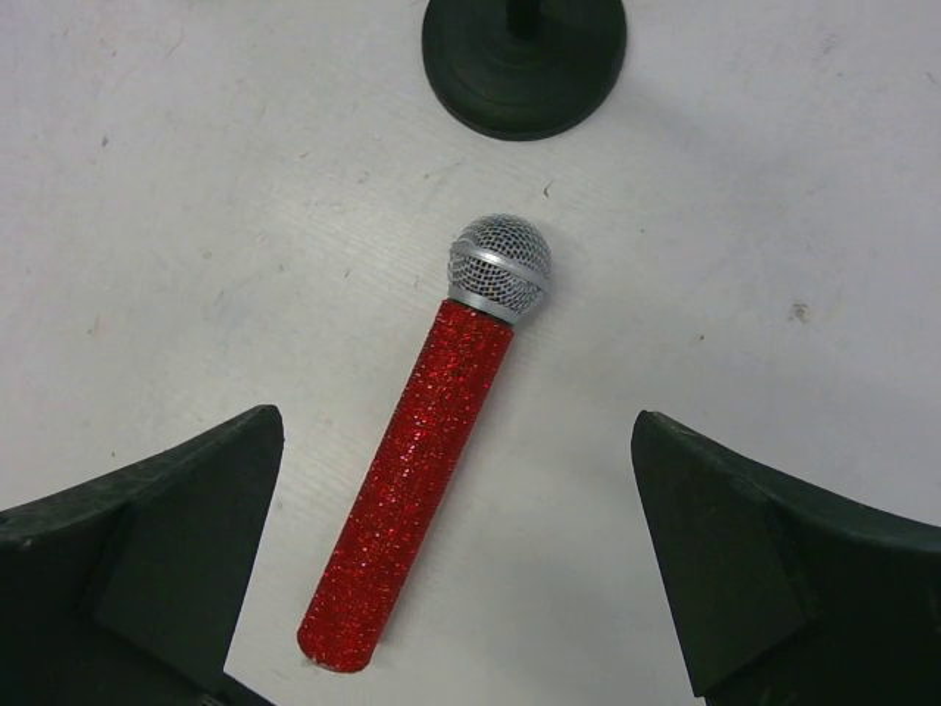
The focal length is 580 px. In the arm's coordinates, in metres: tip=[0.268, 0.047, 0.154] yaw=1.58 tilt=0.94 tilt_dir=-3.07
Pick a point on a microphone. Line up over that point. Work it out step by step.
Microphone: at (502, 261)
Where the gripper would land: (482, 408)
Error right in the image ≈ 0.010 m
Error up in the image ≈ 0.066 m
Image right, in the arm's axes = (cos(yaw), sin(yaw)) = (cos(1.58), sin(1.58)) = (-0.009, 1.000)
Image up, in the arm's axes = (-sin(yaw), cos(yaw)) = (-1.000, -0.009)
Move = error right * image right + error up * image up = 0.010 * (-0.009, 1.000) + 0.066 * (-1.000, -0.009) = (-0.066, 0.009) m
New position = tip + move = (0.268, 0.047) + (-0.066, 0.009) = (0.202, 0.056) m
Length of the move = sqrt((-0.066)^2 + 0.009^2) = 0.067 m
Lined up before the move (within 0.02 m)? 0.067 >= 0.02, so no
